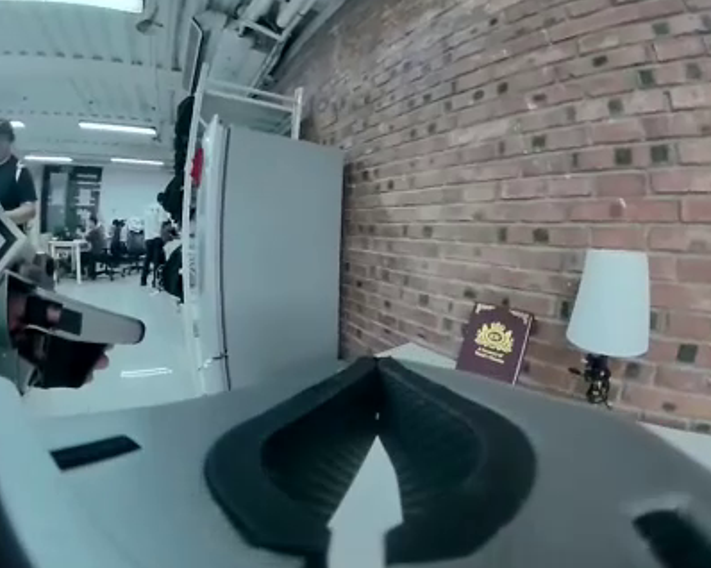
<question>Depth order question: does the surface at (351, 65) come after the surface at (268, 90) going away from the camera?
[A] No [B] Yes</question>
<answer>[A] No</answer>
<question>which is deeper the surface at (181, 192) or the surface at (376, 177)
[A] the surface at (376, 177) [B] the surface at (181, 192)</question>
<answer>[B] the surface at (181, 192)</answer>
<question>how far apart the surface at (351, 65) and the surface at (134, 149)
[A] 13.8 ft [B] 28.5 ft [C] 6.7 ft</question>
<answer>[A] 13.8 ft</answer>
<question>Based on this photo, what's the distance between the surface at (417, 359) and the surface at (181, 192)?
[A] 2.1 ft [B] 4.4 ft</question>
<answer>[B] 4.4 ft</answer>
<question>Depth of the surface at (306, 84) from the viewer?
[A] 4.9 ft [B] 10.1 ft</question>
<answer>[A] 4.9 ft</answer>
